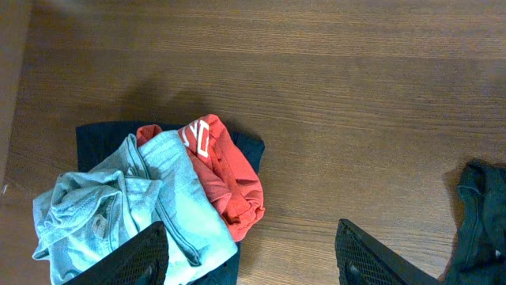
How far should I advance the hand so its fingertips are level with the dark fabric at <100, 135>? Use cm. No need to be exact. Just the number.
27
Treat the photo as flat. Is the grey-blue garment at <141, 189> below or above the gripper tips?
Above
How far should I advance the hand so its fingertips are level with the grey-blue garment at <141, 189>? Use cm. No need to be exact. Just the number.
15
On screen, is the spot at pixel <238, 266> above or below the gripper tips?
Below
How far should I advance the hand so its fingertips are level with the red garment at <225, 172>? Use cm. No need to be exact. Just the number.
21
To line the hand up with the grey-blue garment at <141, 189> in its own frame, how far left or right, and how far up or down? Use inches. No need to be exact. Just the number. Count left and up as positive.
(5, -4)
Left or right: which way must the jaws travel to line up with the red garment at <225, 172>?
left
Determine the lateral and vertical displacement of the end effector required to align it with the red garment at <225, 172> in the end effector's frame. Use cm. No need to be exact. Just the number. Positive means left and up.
(4, -11)
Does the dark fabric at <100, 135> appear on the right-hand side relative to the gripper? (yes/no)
No
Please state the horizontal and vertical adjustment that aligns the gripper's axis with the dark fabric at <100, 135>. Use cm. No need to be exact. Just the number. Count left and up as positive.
(23, -9)
